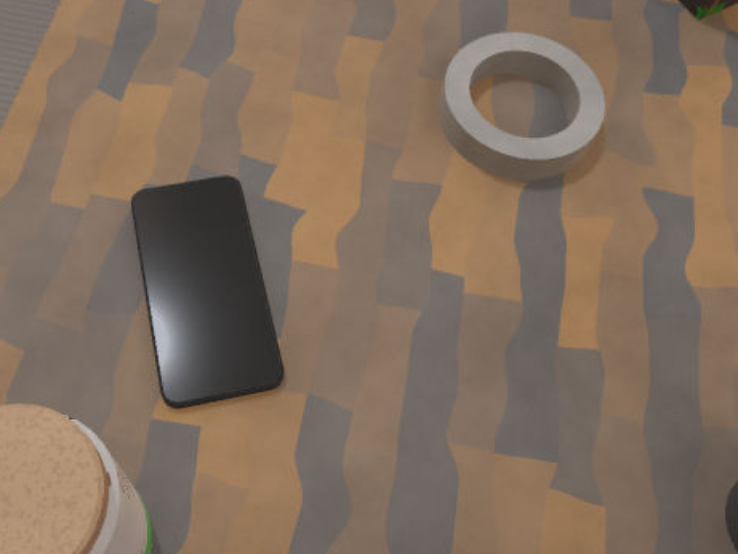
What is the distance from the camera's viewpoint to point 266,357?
45.7 centimetres

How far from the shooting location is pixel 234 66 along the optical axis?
563mm

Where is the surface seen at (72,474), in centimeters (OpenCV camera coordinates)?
(-11.5, 7.7, 29.8)

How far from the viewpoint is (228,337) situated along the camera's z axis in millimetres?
460

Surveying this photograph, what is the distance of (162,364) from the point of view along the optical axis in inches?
17.63

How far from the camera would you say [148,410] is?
1.453 feet

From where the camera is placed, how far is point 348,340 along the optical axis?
0.478 meters

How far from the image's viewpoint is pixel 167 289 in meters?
0.469

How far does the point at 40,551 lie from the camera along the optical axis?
0.933 ft

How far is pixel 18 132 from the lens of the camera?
51.7cm
